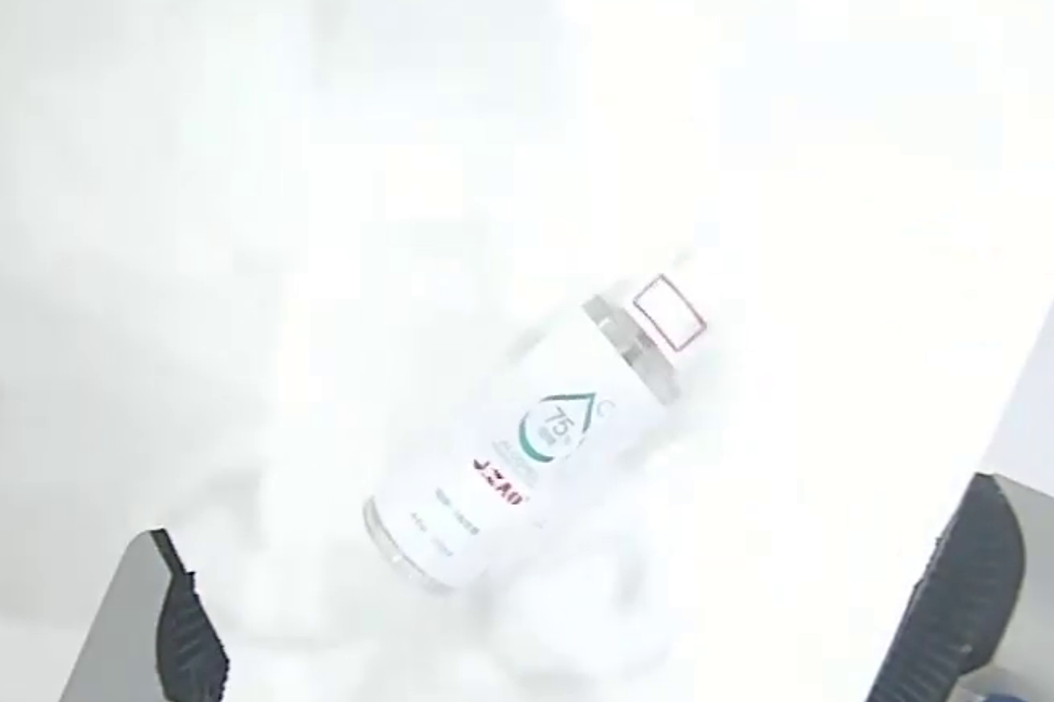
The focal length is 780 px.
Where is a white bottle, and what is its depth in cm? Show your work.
Location: (598, 379)
Edge pixels: (388, 558), (698, 298)
Apparent span = √((698 − 388)² + (558 − 298)²) = 405 px
Real span ≈ 10.9 cm
Distance from the camera = focal length × real span ÷ apparent span = 780 × 10.9 ÷ 405 = 21.0 cm
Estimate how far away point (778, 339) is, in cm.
24.0
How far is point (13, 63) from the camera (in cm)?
20.6
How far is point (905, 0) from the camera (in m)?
0.21
